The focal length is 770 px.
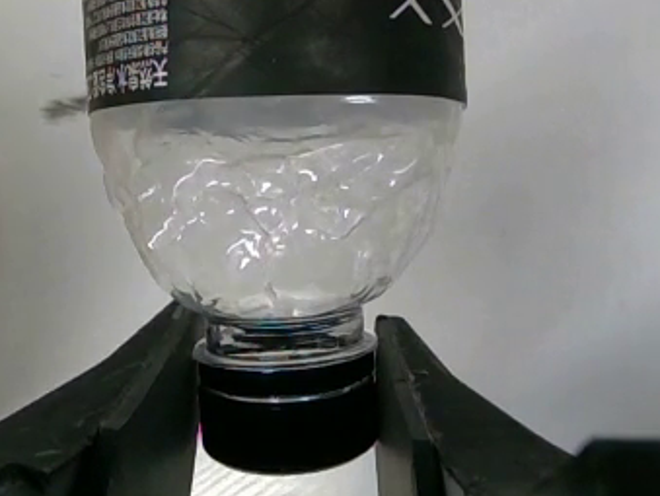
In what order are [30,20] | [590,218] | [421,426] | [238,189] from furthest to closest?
[30,20] → [590,218] → [238,189] → [421,426]

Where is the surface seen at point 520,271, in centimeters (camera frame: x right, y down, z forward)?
(9.0, 1.1, 36.4)

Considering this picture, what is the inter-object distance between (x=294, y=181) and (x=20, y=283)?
30.9 cm

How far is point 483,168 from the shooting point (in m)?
0.380

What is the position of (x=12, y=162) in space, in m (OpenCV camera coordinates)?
(-0.168, -0.045, 0.401)

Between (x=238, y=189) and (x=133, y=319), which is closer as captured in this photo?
(x=238, y=189)

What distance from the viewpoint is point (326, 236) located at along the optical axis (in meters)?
0.116

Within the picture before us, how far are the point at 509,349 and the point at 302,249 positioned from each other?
25.7 centimetres

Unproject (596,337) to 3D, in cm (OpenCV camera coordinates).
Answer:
(12.2, 4.1, 35.3)

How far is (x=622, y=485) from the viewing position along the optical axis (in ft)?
0.119

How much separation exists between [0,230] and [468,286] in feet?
0.780

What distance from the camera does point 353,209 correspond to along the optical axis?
0.381 feet

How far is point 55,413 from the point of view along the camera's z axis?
9.0cm

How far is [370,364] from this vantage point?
12.8 centimetres

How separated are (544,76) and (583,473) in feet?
1.242

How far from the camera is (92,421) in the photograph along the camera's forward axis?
0.289 feet

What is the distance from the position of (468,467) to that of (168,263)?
0.063 m

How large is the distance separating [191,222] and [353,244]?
0.025 meters

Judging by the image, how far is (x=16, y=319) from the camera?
0.376 metres

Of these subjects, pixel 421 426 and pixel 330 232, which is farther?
pixel 330 232

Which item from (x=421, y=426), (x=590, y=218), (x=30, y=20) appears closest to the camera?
(x=421, y=426)

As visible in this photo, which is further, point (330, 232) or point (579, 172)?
point (579, 172)

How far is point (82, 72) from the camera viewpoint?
413 mm
